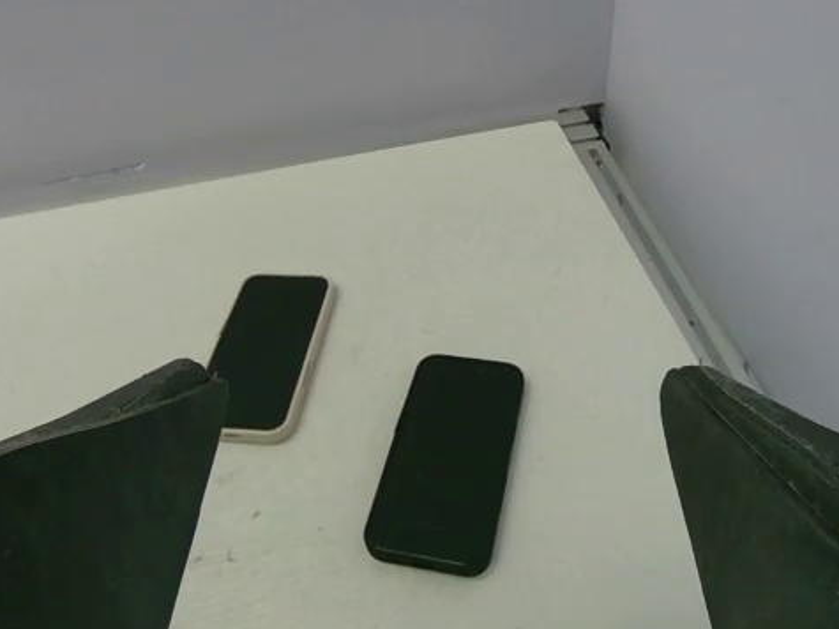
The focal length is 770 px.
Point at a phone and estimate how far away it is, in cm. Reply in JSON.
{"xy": [440, 492], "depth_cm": 46.5}
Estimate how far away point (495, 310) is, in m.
0.58
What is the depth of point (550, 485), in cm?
47.6
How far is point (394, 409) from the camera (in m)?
0.52
